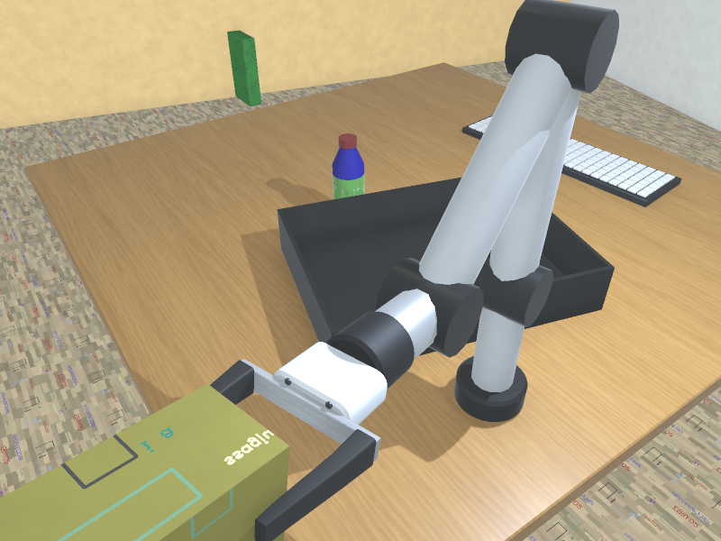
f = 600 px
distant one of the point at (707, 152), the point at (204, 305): point at (707, 152)
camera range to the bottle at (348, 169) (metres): 0.970
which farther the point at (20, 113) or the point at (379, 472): point at (20, 113)
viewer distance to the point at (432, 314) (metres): 0.475
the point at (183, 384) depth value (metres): 0.752
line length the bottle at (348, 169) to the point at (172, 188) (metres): 0.383
